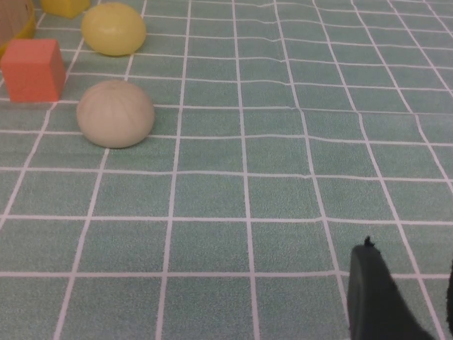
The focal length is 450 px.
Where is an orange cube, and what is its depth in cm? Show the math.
Position in the image: (32, 64)
Edge pixels: (1, 70), (65, 70)
Size in pixels = 65 - 1 = 64 px
Real size: about 4.8 cm
Depth = focal length * real size / size in pixels = 450 * 4.8 / 64 = 33.8 cm
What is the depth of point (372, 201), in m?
0.293
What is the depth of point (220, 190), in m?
0.293
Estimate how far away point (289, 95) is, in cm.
38.1
